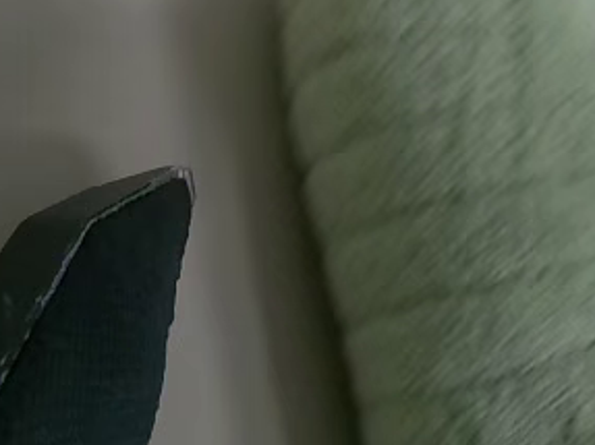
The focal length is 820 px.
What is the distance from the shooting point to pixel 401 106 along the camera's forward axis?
11.5 centimetres

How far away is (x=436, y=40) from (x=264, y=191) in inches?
1.30

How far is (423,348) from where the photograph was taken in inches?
4.41

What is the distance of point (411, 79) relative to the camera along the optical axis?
0.12 meters

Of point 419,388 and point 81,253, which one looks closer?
point 81,253

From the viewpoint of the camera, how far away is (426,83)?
11.4cm

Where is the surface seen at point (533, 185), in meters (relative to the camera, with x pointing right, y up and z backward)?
(0.034, 0.005, -0.113)

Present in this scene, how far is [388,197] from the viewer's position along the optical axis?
0.12m

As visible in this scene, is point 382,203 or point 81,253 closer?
point 81,253

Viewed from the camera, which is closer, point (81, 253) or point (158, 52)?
point (81, 253)

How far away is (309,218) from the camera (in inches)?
4.90

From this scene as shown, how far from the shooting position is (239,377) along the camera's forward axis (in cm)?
10.9

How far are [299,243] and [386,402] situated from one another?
2.5cm

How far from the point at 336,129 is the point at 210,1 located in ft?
0.09

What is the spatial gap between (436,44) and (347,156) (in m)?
0.02

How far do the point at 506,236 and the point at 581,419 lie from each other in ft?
0.09

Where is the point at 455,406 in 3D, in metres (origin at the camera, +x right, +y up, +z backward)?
(0.021, -0.024, -0.109)

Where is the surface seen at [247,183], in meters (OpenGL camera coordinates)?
(-0.007, 0.006, -0.116)

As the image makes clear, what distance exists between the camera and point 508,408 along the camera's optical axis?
0.11 meters

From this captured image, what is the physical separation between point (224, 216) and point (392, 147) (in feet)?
0.08

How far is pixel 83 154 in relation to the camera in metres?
0.10
